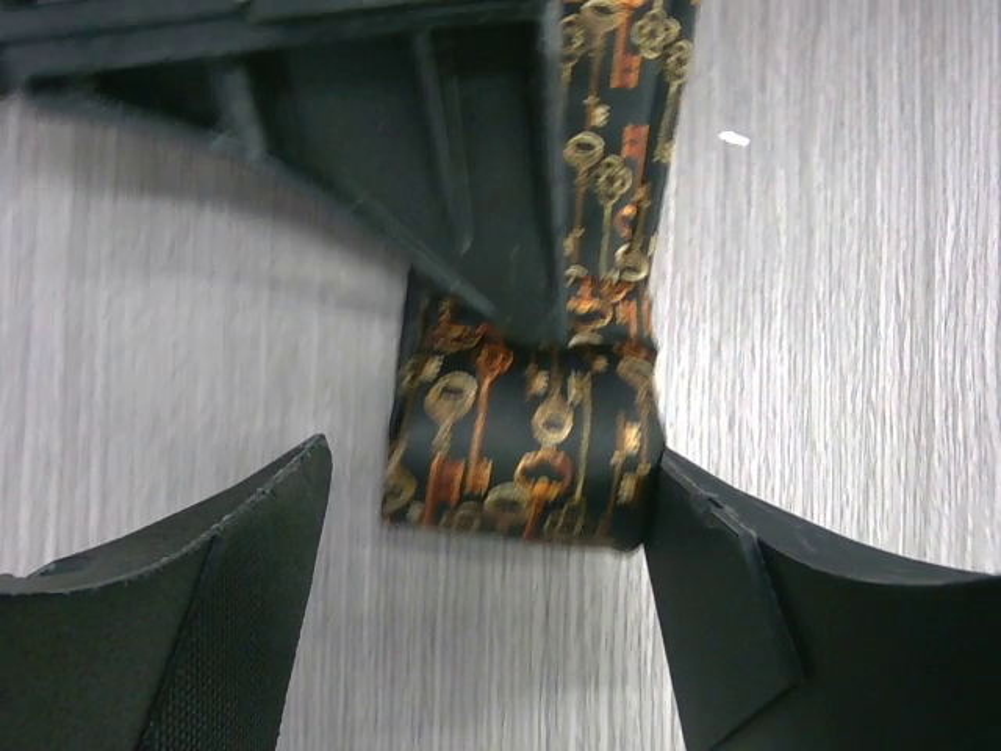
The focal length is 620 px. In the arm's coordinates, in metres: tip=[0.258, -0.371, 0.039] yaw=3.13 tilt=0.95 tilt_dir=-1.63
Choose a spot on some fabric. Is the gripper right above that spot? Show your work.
Fabric: pixel (523, 441)
Spot straight below the gripper: (488, 454)
Gap right in the image ≈ 0.007 m
Gap up in the image ≈ 0.004 m
Image right, in the arm's axes = (cos(yaw), sin(yaw)) = (cos(3.13), sin(3.13)) = (-1.000, 0.012)
Image up, in the arm's axes = (-sin(yaw), cos(yaw)) = (-0.012, -1.000)
Move = gap right * image right + gap up * image up = 0.007 * (-1.000, 0.012) + 0.004 * (-0.012, -1.000) = (-0.007, -0.004) m
Goal = tip + move = (0.258, -0.371) + (-0.007, -0.004) = (0.251, -0.375) m
Distance to move = sqrt((-0.007)^2 + (-0.004)^2) = 0.008 m
Lined up (within 0.02 m)? 0.008 < 0.02, so yes
